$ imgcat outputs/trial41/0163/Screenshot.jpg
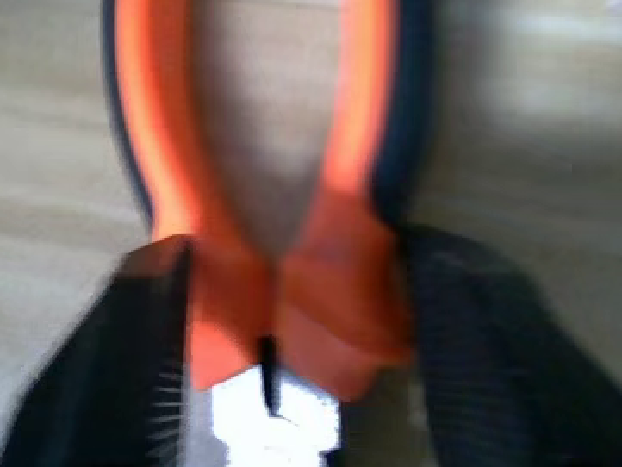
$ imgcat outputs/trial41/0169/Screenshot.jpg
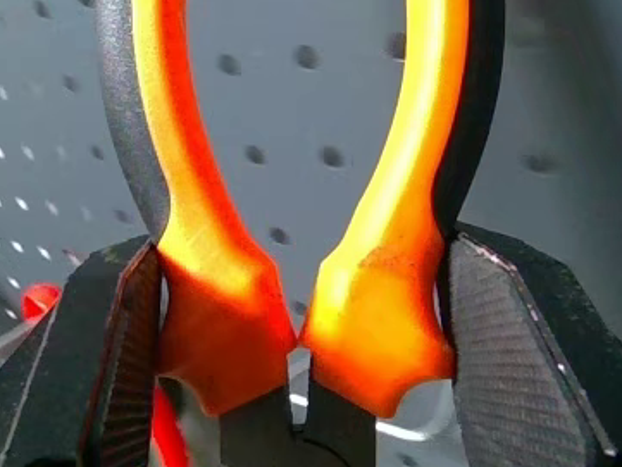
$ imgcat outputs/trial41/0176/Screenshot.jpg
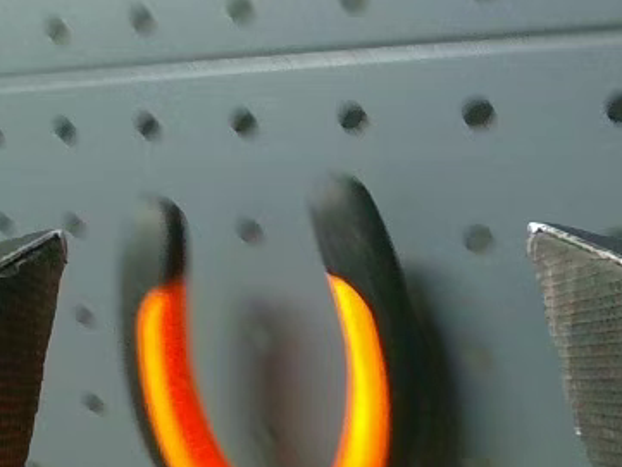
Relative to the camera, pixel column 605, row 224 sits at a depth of 14.2 centimeters.
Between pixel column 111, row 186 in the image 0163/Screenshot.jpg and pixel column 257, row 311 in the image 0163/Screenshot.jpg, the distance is 4.5 centimeters.
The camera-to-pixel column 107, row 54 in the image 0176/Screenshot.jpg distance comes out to 16.6 centimeters.
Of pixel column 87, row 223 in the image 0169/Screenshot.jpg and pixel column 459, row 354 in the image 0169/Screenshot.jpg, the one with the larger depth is pixel column 87, row 223 in the image 0169/Screenshot.jpg.
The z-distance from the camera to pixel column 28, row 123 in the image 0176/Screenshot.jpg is 17.9 centimeters.
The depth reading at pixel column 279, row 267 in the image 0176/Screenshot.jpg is 16.5 centimeters.
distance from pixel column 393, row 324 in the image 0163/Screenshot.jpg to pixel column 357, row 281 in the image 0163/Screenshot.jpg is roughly 0.8 centimeters
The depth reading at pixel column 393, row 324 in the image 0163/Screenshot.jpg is 9.7 centimeters.
